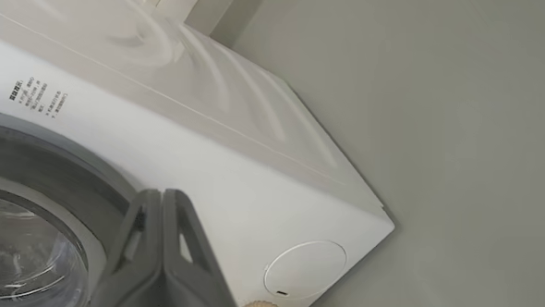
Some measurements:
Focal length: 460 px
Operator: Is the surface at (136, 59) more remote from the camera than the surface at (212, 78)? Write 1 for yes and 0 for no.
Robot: 0
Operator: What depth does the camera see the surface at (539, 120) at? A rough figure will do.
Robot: about 53 cm
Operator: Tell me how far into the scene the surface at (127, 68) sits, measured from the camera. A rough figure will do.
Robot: about 43 cm
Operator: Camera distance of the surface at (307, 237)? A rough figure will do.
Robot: about 54 cm
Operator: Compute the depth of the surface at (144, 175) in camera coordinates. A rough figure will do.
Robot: about 43 cm
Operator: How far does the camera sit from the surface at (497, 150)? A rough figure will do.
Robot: about 55 cm
